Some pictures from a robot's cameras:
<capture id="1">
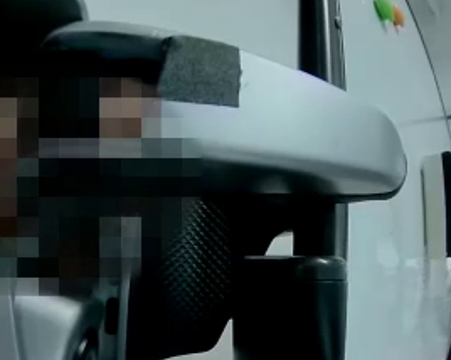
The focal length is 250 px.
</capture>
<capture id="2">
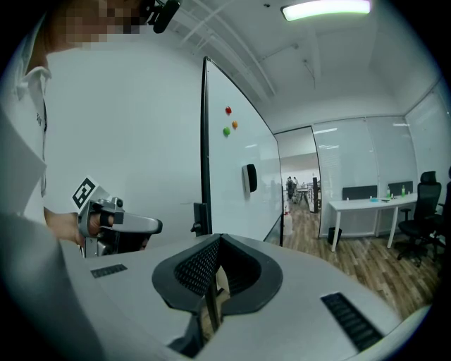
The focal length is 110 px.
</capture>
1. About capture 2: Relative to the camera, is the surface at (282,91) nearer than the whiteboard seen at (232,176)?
No.
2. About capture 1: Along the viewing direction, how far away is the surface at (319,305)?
7.2 cm.
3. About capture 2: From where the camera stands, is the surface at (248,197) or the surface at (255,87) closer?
The surface at (248,197).
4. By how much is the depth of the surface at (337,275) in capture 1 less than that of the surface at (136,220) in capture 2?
4.2 cm.
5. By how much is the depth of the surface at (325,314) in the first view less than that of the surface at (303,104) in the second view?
160.3 cm.
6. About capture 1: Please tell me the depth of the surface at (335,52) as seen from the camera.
11.2 cm.
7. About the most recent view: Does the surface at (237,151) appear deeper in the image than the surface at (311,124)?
No.
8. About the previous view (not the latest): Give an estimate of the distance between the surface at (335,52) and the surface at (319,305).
11.1 cm.
